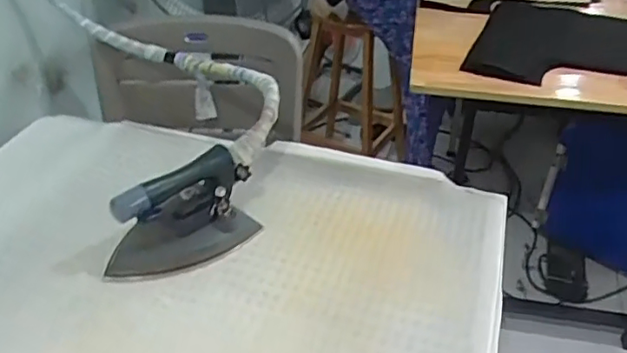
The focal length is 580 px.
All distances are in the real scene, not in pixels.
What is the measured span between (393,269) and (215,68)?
50.4 centimetres

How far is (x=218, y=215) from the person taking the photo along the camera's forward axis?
2.478ft

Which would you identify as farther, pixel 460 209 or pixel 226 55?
pixel 226 55

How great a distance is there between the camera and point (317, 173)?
2.892ft

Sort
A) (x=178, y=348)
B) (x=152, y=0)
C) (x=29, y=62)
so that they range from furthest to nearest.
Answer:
(x=152, y=0)
(x=29, y=62)
(x=178, y=348)

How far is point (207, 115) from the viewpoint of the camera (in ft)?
3.83

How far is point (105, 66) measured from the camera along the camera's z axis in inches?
44.44

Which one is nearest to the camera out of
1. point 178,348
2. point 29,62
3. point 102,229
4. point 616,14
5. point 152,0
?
point 178,348

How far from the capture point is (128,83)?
114.7 centimetres

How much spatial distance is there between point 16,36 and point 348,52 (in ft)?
6.43

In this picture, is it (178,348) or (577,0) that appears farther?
(577,0)

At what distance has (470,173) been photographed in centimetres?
235.0

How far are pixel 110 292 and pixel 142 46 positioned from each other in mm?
555

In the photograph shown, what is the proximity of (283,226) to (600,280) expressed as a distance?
1.44m

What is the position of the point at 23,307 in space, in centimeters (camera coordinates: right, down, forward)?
(-33.0, 14.9, 66.2)

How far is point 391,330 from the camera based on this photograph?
659 millimetres

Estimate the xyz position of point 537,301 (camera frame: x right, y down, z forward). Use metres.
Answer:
(0.642, 0.358, 1.657)

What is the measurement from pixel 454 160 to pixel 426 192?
1762 mm

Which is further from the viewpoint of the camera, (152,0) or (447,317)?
(152,0)

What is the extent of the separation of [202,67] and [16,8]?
34.9 centimetres

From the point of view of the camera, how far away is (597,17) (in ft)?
5.11

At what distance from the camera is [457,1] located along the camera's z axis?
159.4cm

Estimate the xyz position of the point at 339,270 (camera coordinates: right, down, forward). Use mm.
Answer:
(34, 119, 731)
